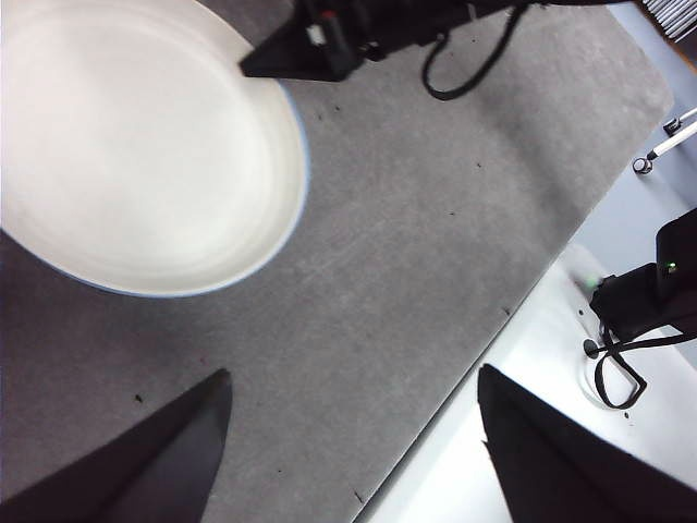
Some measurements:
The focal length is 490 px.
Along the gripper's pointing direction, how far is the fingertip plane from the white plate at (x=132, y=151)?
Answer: About 19.3 cm, forward only.
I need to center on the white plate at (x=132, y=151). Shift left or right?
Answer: Left, as far as I can tell.
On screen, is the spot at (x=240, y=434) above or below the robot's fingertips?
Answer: In the shot, the spot at (x=240, y=434) is below the robot's fingertips.
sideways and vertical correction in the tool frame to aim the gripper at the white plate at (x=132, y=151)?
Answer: It's 13.4 cm to the left and 2.9 cm up in the gripper's frame.
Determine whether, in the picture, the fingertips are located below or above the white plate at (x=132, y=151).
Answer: The fingertips appear below the white plate at (x=132, y=151) in the picture.
